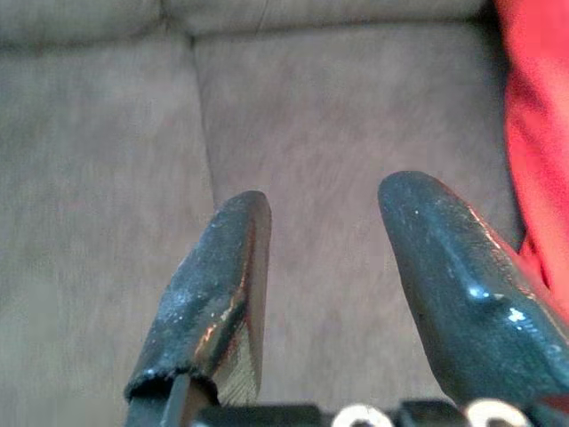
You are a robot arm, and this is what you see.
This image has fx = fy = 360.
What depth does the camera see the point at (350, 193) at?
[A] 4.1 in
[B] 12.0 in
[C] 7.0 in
[B]
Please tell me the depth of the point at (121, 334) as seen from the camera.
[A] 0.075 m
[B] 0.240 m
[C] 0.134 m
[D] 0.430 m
[B]
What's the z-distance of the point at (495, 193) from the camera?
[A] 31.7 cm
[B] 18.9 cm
[A]
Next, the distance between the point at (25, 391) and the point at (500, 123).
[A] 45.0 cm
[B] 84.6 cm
[A]
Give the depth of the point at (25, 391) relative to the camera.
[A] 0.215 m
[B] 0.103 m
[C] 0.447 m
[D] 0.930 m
[A]
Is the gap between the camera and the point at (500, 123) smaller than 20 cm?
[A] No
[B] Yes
[A]
